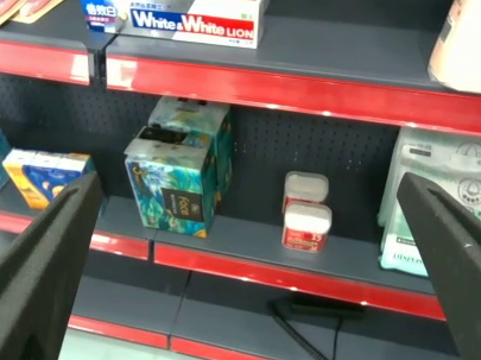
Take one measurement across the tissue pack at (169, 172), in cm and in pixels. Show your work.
Physical size ≈ 18.9 cm
Endpoints: (164, 230), (174, 130)
Size in the image = √((174 - 164)² + (230 - 130)²) = 100 px
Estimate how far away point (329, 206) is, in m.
0.80
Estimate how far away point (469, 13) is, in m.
0.36
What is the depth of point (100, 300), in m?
0.99
